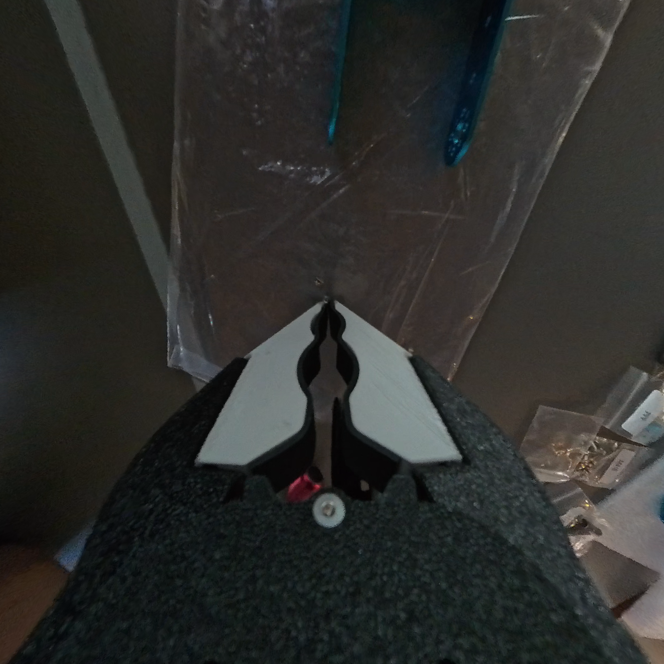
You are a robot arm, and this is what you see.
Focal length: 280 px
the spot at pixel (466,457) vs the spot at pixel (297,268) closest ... The spot at pixel (466,457)
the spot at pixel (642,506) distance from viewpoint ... 20.7 centimetres
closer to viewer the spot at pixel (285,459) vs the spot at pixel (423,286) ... The spot at pixel (285,459)
